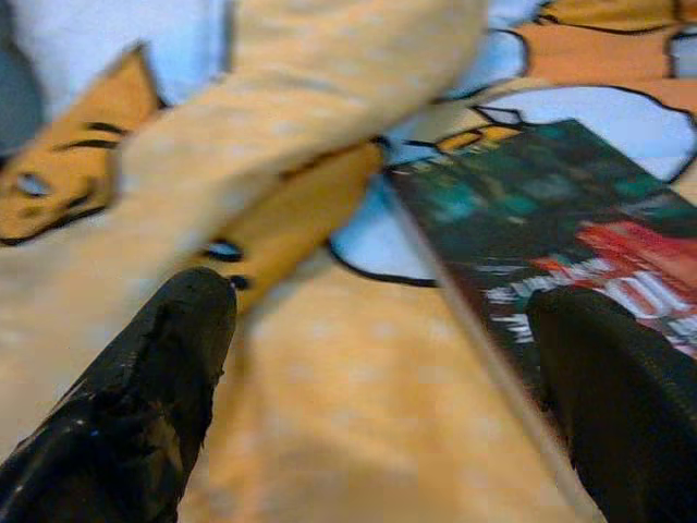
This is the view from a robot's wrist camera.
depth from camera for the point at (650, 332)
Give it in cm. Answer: 7.2 centimeters
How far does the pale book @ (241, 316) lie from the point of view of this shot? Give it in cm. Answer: not visible
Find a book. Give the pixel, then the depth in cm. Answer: (543, 207), 23.5 centimeters
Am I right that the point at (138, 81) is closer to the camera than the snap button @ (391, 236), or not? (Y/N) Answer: not found
